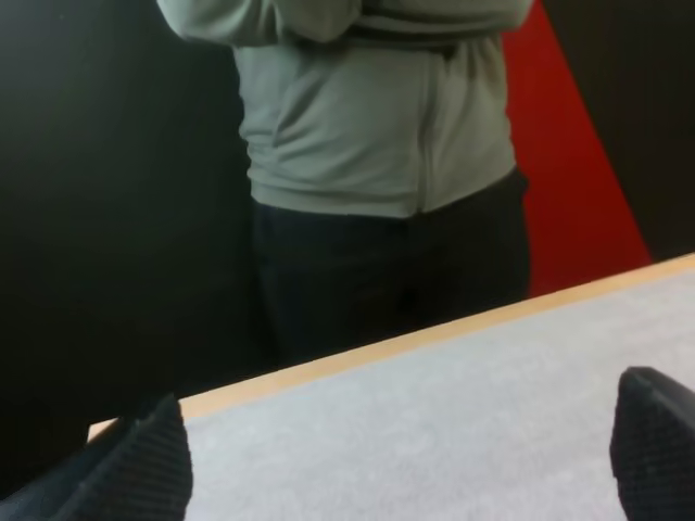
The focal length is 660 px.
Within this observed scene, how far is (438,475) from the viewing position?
0.52 metres

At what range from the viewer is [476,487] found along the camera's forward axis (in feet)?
1.64

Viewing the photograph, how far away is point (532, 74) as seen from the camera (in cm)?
95.1

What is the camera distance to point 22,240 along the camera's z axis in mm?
921

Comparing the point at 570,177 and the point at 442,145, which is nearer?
the point at 442,145

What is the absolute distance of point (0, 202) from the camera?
0.89 metres

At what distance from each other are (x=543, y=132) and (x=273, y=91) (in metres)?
0.46

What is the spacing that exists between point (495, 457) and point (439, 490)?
2.08 inches

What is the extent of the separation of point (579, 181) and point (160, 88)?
638 millimetres

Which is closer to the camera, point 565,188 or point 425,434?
point 425,434

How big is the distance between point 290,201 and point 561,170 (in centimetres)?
47.2

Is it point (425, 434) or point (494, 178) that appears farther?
point (494, 178)

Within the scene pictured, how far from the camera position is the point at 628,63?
1001 millimetres

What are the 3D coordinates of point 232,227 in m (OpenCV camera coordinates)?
(-0.184, -0.064, 0.948)

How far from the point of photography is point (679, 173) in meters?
1.09

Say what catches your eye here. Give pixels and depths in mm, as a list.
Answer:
- person (380, 121): 713 mm

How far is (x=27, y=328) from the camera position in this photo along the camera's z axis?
979 millimetres

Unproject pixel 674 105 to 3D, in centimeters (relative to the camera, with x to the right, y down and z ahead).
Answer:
(49.0, -26.1, 104.3)
